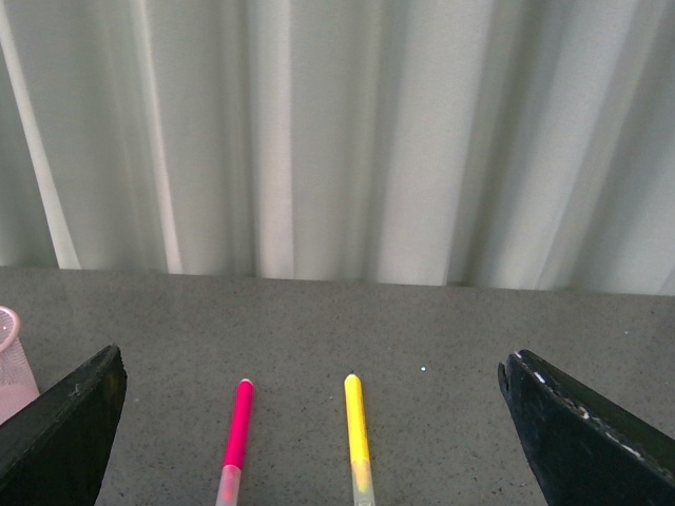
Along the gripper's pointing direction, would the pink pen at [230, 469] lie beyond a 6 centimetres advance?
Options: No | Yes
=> Yes
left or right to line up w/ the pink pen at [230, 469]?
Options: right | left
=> left
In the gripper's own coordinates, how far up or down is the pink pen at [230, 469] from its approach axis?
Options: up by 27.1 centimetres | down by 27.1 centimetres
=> down by 27.1 centimetres
